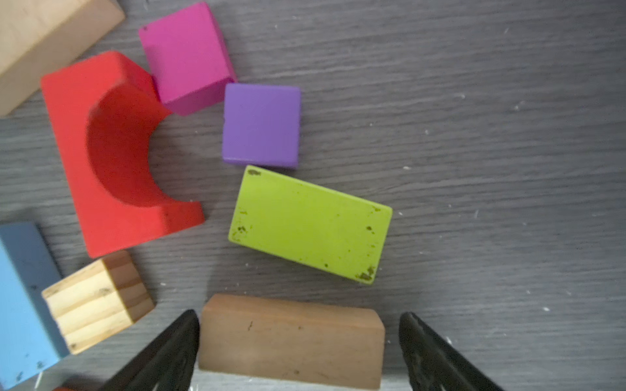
<question>Between the red arch at pixel (x=111, y=162) and the brown block at pixel (x=291, y=341), which would min() with key set to pixel x return, the red arch at pixel (x=111, y=162) or the brown block at pixel (x=291, y=341)?</question>
<answer>the red arch</answer>
<question>If this image were split down the middle into two tiles, which tile would lack the red arch at pixel (x=111, y=162), left or right?</question>
<answer>right</answer>
